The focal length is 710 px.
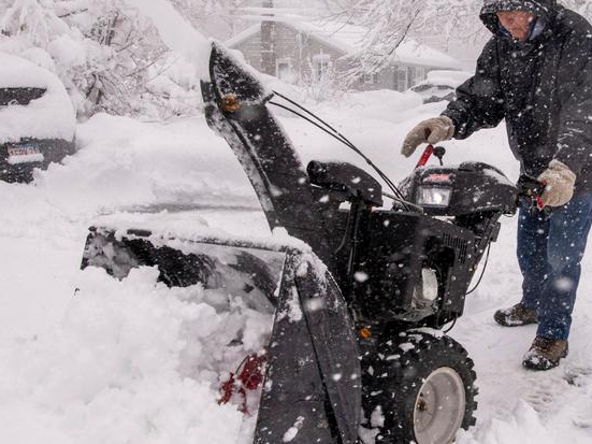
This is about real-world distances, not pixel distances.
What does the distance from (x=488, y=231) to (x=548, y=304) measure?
1023mm

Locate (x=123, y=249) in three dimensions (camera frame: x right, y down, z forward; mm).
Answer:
(-622, 100, 2593)

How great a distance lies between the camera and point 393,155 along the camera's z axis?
345 inches

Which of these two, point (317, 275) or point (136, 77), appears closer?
point (317, 275)

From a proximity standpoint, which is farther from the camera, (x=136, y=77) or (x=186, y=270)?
(x=136, y=77)

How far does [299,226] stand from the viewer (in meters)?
2.31

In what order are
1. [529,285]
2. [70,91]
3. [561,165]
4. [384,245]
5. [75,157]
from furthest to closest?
[70,91], [75,157], [529,285], [561,165], [384,245]

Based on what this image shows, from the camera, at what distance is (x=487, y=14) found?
11.5 ft

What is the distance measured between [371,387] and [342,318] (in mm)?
363

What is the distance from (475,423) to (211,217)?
196 inches

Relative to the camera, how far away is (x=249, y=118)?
221cm

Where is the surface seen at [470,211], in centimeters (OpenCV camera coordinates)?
(67, -4, 272)

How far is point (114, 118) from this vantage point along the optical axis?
31.7 ft

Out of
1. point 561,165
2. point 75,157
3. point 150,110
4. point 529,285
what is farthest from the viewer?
point 150,110

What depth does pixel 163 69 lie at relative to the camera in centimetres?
1271

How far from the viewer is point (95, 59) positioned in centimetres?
1086

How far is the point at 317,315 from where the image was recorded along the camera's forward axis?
2102mm

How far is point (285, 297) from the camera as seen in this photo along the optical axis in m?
2.03

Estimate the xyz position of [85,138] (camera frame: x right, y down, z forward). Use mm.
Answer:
(-2510, -1001, 8606)

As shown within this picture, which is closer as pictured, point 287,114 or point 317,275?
point 317,275

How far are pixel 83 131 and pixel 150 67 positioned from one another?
14.7 ft

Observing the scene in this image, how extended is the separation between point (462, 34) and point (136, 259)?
1209cm

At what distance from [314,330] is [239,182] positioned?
22.5 ft
